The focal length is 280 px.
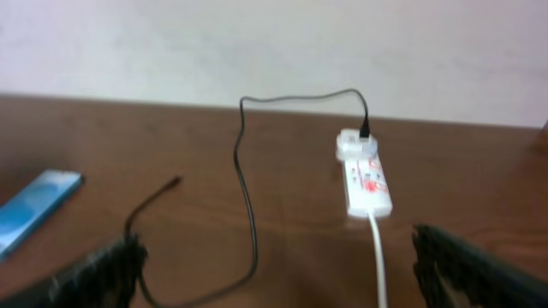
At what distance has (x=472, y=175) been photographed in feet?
1.600

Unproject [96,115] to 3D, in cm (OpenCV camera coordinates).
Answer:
(-41.2, -8.6, 64.9)

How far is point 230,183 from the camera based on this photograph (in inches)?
18.50

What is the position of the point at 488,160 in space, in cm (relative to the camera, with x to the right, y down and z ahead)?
(41.0, 1.5, 52.1)

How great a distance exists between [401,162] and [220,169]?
1.096 feet

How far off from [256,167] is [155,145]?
21.6cm

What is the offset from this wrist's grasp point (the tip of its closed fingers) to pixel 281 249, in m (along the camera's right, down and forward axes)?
(0.013, 0.095, 0.277)

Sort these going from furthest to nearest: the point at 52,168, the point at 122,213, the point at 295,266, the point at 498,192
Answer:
the point at 52,168 > the point at 498,192 > the point at 122,213 > the point at 295,266

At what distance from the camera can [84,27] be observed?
1.944 feet

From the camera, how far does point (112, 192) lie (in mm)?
453

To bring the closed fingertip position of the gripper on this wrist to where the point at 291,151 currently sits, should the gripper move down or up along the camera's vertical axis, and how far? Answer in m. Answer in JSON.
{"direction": "up", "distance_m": 0.038}

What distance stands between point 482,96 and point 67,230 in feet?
2.675

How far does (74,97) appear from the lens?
700 mm

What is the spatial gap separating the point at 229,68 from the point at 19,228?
455mm

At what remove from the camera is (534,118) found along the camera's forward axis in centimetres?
62.0

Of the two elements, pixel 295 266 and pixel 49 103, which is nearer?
pixel 295 266

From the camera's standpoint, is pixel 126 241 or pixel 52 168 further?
pixel 52 168

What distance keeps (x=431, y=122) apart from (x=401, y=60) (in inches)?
6.58

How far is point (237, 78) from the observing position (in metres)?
0.631

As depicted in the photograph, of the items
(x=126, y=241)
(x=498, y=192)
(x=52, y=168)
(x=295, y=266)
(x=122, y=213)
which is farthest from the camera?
(x=52, y=168)

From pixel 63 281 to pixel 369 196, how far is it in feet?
1.316

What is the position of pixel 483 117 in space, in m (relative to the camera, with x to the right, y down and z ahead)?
(0.486, -0.080, 0.631)

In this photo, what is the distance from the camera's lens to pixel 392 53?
1.858ft

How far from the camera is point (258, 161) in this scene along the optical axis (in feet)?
1.700

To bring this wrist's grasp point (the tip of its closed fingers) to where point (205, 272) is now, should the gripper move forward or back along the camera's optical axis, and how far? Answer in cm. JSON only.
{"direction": "forward", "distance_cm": 25.0}

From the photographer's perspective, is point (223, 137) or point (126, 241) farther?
point (223, 137)

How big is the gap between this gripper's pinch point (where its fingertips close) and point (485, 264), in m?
0.059
